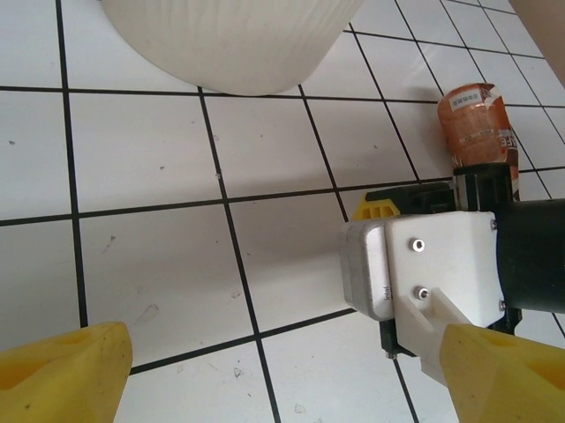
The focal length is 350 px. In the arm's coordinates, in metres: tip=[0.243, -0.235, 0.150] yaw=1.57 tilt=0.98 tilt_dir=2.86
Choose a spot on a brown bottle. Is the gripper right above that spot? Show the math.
Brown bottle: at (476, 123)
Where the gripper would land: (195, 365)
Error right in the image ~ 0.233 m
Error up in the image ~ 0.216 m
Image right, in the arm's axes = (cos(yaw), sin(yaw)) = (cos(1.57), sin(1.57)) = (0.001, 1.000)
Image up, in the arm's axes = (-sin(yaw), cos(yaw)) = (-1.000, 0.001)
Move = error right * image right + error up * image up = 0.233 * (0.001, 1.000) + 0.216 * (-1.000, 0.001) = (-0.216, 0.233) m
Goal = tip + move = (0.243, -0.235) + (-0.216, 0.233) = (0.027, -0.002) m
Distance to move = sqrt((-0.216)**2 + 0.233**2) = 0.318 m
Lined up (within 0.02 m)? 0.318 >= 0.02, so no
